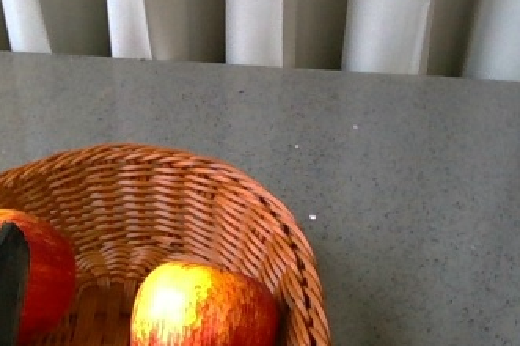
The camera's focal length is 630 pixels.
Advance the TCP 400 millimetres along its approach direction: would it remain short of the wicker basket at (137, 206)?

No

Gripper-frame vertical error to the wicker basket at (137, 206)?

Down by 201 millimetres

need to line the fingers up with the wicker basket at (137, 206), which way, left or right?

Left

